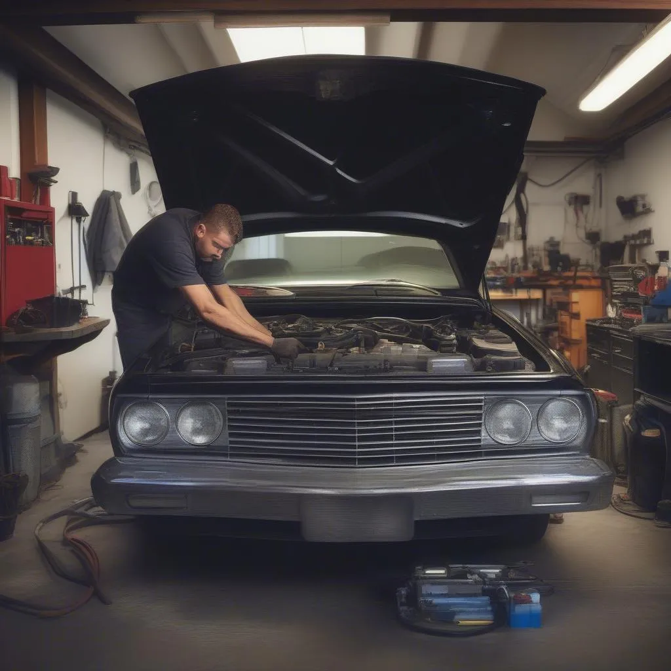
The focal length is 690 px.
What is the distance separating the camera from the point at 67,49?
190 inches

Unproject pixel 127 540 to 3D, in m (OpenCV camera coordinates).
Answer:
(-0.85, 0.84, 2.82)

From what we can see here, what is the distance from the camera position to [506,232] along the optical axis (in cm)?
873

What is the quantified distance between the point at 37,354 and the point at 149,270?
1.04 metres

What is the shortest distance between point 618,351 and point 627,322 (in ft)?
0.85

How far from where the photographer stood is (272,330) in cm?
296

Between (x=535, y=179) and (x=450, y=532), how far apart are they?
742 cm

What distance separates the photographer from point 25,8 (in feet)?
12.3

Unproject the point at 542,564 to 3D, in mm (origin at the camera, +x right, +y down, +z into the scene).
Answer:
(774, 855, 2578)

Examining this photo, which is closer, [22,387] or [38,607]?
[38,607]

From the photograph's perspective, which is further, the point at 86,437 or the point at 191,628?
the point at 86,437

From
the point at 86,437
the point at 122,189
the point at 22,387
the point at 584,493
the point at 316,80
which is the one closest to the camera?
the point at 584,493

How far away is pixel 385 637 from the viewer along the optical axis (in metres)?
2.02

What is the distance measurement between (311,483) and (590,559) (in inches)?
51.5

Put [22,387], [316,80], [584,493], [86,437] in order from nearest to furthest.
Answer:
[584,493], [316,80], [22,387], [86,437]

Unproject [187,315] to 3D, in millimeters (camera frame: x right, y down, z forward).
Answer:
(-679, -92, 3174)

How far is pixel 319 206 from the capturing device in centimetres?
308

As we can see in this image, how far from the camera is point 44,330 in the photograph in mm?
3582

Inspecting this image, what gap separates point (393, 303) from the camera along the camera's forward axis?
300cm

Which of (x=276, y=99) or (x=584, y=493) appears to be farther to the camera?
(x=276, y=99)

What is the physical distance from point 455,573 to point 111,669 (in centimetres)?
106

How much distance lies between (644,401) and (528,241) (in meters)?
5.72

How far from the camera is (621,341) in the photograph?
5176mm
